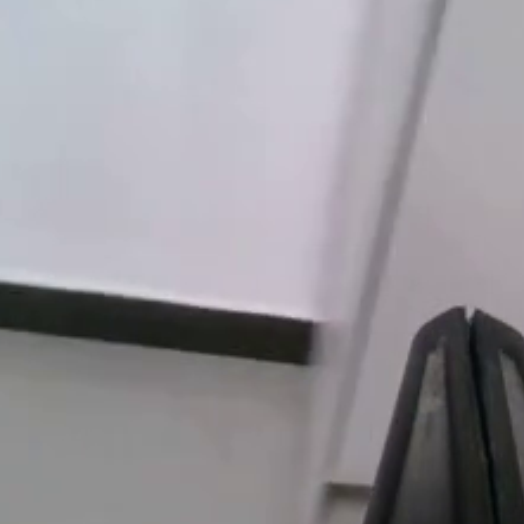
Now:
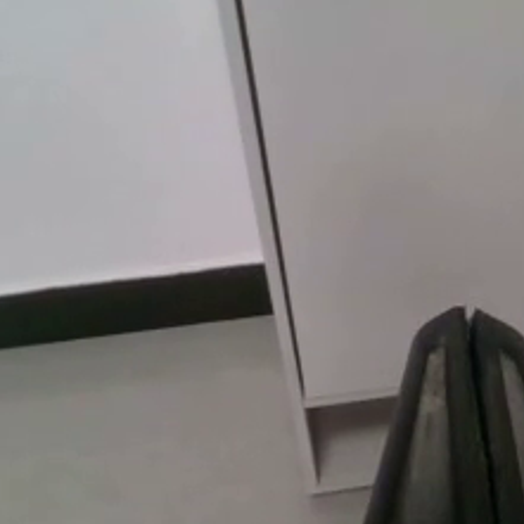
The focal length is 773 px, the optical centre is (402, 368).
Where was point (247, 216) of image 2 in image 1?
[308, 279]
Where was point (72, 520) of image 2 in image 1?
[78, 521]
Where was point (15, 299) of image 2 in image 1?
[71, 296]
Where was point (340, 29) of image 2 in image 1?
[484, 219]
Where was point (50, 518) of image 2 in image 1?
[58, 514]
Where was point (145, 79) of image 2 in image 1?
[260, 145]
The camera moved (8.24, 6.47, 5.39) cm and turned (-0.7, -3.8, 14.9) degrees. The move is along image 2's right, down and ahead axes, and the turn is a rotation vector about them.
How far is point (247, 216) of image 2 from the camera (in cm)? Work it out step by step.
In image 1: (308, 279)
Lens distortion: small
Corrected for the turn = (308, 279) rotated by (0.7, 3.8, -14.9) degrees = (338, 291)
Shift in x = 338 - 247 = 91 px
Pixels from centre = 338 - 402 = -64 px
Depth = (focal length · move right - pixels from centre · move ahead) / shift = (773 · 8.24 - (-64) · 5.39) / 91 = (6369.52 - (-344.96)) / 91 = 6714.48 / 91 = 73.8 cm
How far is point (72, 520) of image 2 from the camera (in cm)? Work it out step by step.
In image 1: (78, 521)
Lens distortion: small
Corrected for the turn = (78, 521) rotated by (0.7, 3.8, -14.9) degrees = (184, 577)
Shift in x = 184 - 72 = 112 px
Pixels from centre = 184 - 402 = -218 px
Depth = (focal length · move right - pixels from centre · move ahead) / shift = (773 · 8.24 - (-218) · 5.39) / 112 = (6369.52 - (-1175.02)) / 112 = 7544.54 / 112 = 67.4 cm
